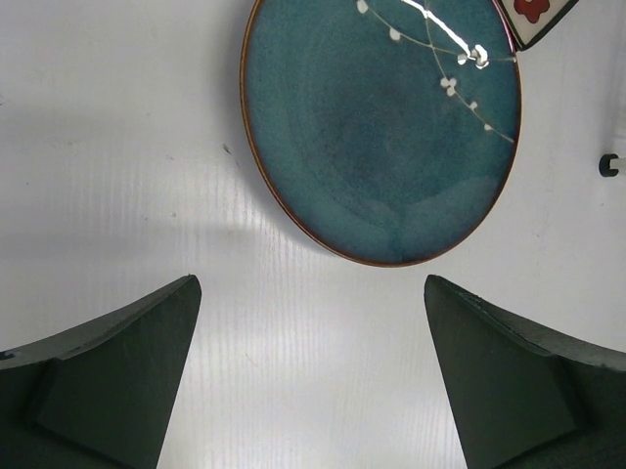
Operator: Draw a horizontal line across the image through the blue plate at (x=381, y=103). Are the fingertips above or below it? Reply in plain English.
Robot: In the image, the fingertips are below the blue plate at (x=381, y=103).
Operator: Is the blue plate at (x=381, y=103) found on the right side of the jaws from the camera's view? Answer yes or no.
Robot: yes
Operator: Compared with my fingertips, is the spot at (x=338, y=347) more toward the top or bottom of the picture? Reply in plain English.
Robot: The spot at (x=338, y=347) is nearer the bottom of the picture than the fingertips.
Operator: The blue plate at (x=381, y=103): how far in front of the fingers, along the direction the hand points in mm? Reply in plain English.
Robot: Ignoring sideways offset, the blue plate at (x=381, y=103) is ahead of the fingertips along the gripper's axis by 159 mm.
